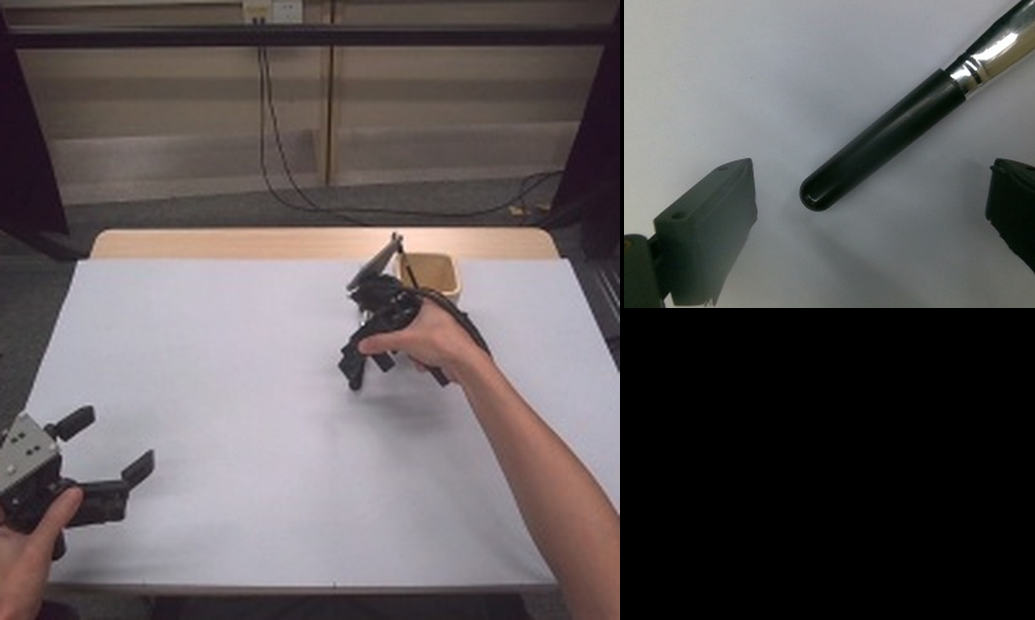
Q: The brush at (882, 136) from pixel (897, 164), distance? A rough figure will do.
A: 21 millimeters
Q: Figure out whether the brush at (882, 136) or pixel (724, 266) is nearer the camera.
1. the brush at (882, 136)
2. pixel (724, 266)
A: 2
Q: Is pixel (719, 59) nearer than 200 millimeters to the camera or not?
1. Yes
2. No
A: 1
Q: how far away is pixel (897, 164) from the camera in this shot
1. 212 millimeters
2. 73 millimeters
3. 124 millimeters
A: 3
